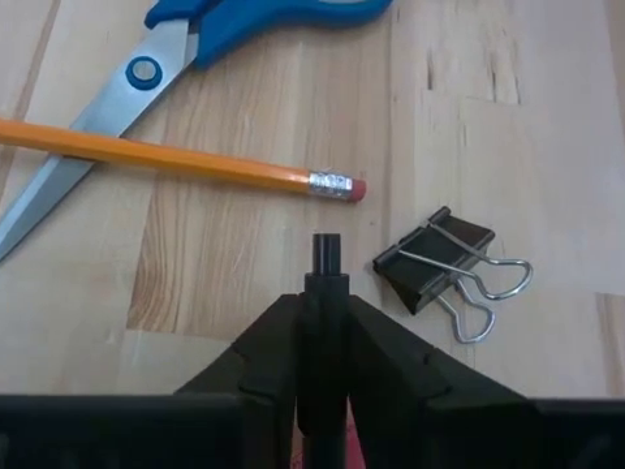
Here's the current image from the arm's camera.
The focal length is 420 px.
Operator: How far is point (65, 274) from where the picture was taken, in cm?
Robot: 12.0
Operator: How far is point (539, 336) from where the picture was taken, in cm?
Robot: 14.7
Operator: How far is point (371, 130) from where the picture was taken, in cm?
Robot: 15.5
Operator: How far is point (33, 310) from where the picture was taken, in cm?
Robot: 11.5
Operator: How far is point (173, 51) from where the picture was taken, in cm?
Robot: 13.7
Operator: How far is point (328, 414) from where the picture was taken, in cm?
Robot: 9.3
